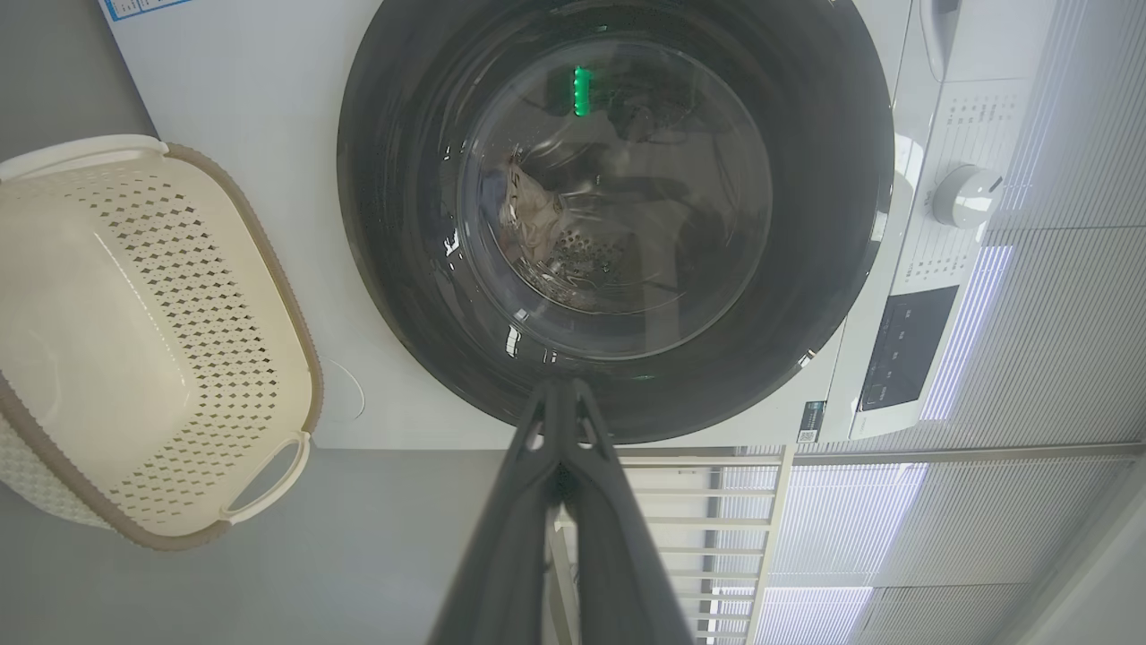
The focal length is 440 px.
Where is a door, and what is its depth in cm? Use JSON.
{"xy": [403, 269], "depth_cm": 42.3}
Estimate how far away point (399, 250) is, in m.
0.41
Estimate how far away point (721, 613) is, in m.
2.23
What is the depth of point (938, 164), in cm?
37.8
